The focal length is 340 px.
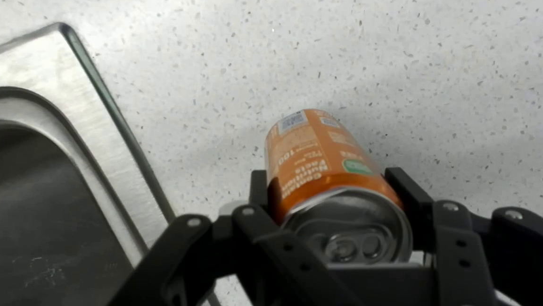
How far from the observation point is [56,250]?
39.8 centimetres

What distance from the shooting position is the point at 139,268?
0.093 metres

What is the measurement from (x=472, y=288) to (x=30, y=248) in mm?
465

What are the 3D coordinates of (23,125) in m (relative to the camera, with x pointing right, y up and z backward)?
(-0.175, 0.019, -0.239)

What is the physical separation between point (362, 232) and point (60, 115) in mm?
210

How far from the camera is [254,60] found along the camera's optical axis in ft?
0.728

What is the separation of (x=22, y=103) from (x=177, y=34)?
0.387ft

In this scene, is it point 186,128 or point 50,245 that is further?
point 50,245

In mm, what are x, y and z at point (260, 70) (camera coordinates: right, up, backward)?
(-7, 54, -223)

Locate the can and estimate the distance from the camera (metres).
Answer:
(310,149), 0.154 metres

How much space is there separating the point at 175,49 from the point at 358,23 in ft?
0.387

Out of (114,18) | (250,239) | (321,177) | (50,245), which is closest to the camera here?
(250,239)

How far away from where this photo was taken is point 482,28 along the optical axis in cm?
21.8

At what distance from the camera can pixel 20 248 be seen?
15.66 inches

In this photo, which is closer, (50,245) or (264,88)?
(264,88)

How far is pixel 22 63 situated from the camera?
0.219 meters

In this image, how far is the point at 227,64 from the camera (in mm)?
222

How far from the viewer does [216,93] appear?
0.744ft
